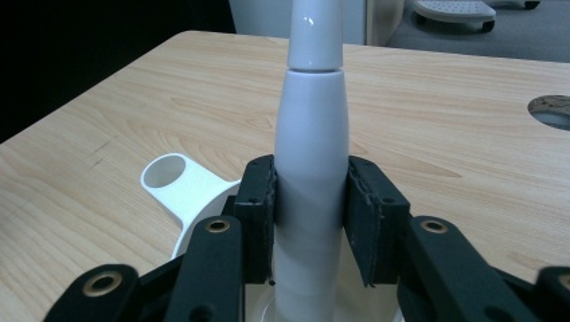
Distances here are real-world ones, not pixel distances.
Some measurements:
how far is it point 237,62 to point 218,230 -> 383 mm
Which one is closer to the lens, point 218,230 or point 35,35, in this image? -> point 218,230
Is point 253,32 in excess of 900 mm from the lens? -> yes
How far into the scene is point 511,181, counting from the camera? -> 208 mm
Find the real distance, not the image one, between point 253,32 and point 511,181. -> 1443 mm
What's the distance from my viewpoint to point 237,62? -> 413 mm
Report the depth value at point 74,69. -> 1036 mm
